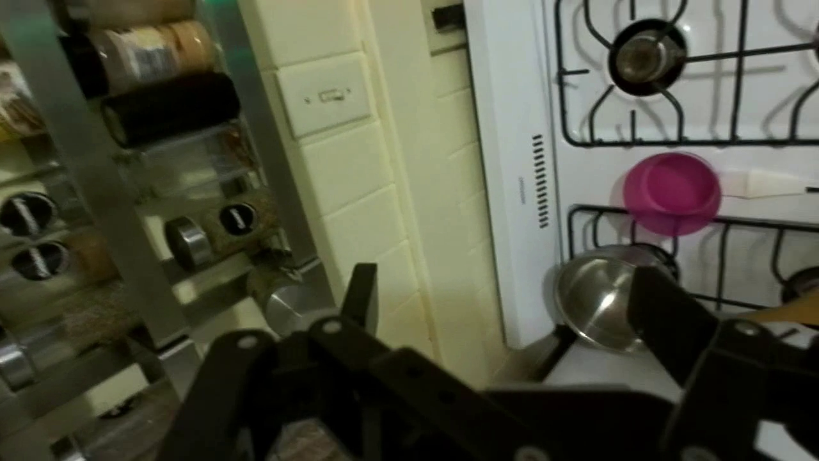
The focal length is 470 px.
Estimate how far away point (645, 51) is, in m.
0.609
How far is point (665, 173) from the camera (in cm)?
64.9
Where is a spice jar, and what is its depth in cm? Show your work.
Position in the image: (212, 234)
Endpoints: (214, 207), (231, 253)
Size in the image = sqrt((231 - 214)**2 + (253 - 207)**2) = 49 px
Physical size ~ 4.0 cm
Depth = focal length * physical size / size in the image = 470 * 4.0 / 49 = 38.4 cm
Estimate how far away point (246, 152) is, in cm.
39.0
